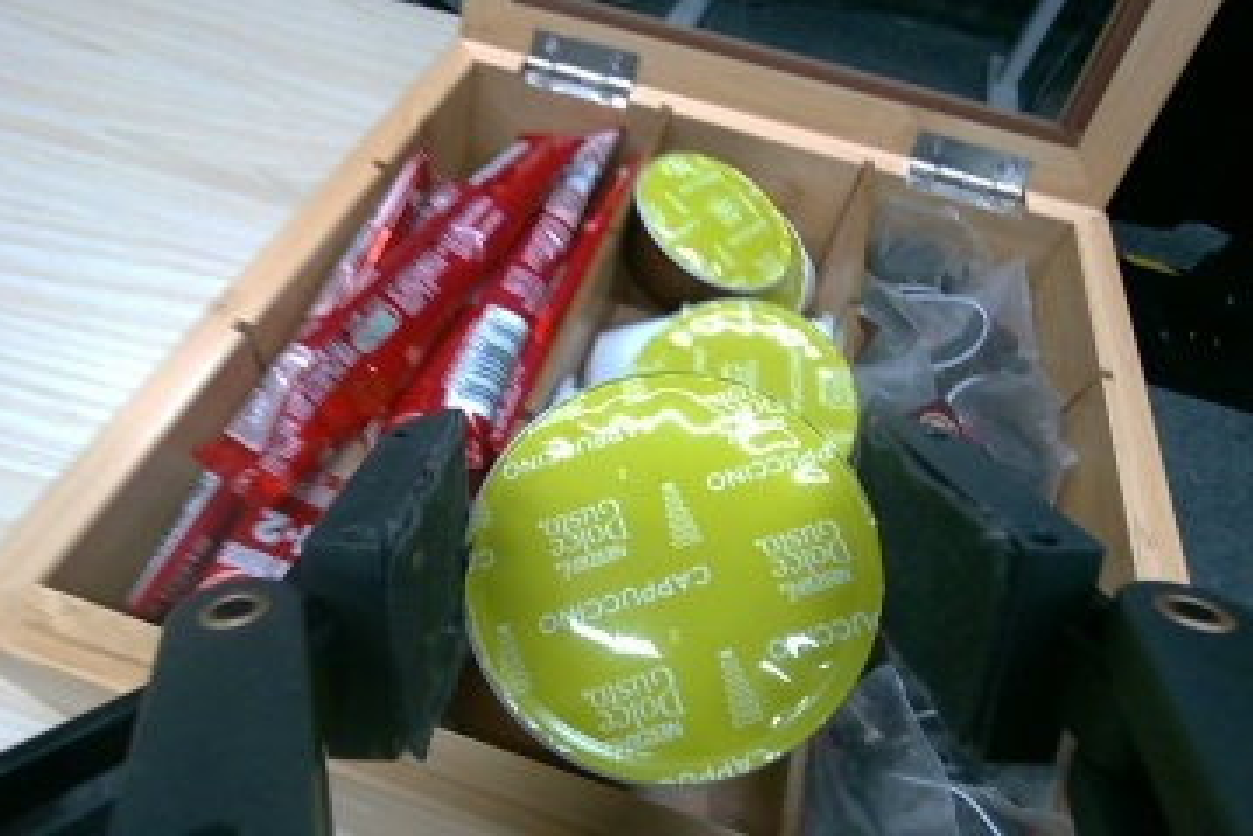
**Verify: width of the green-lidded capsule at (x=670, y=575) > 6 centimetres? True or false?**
false

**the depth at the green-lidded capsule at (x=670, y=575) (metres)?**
0.080 metres

